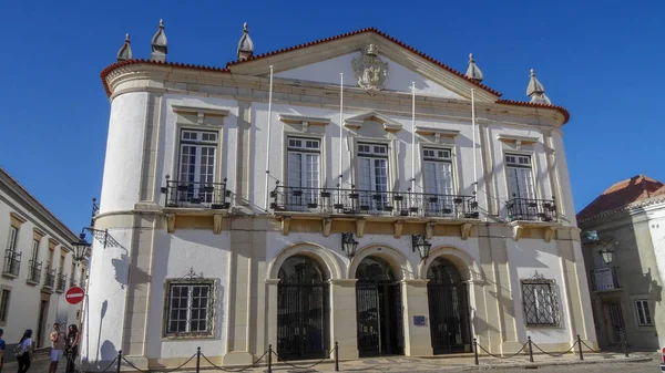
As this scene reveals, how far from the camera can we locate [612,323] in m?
19.2

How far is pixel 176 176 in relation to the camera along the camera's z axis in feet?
44.6

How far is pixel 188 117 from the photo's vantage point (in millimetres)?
14016

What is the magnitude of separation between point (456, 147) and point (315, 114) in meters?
4.65

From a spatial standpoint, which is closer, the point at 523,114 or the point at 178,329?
the point at 178,329

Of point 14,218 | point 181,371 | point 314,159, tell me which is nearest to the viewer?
point 181,371

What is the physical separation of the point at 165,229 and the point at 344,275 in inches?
193

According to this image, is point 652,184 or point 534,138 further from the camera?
point 652,184

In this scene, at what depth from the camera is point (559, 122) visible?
57.8ft

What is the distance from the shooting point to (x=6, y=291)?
18.7 metres

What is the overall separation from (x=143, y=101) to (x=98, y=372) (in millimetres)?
6992

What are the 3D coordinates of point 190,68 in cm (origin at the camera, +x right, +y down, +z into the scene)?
(-398, -331, 1412)

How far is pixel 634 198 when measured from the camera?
63.2 feet

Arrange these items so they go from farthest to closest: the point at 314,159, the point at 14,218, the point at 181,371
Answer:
the point at 14,218 > the point at 314,159 > the point at 181,371

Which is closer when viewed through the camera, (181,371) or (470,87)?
(181,371)

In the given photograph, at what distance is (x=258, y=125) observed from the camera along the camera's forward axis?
14453 mm

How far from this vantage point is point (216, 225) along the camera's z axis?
1321 cm

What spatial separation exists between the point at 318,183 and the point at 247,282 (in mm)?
3478

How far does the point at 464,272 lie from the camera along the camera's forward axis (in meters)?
15.3

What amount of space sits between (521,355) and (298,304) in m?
6.61

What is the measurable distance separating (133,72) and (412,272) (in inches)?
380

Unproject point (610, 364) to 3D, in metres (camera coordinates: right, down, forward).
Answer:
(7.41, 4.76, 13.49)

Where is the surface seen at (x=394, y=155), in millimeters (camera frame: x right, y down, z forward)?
(1872, -944, 15375)
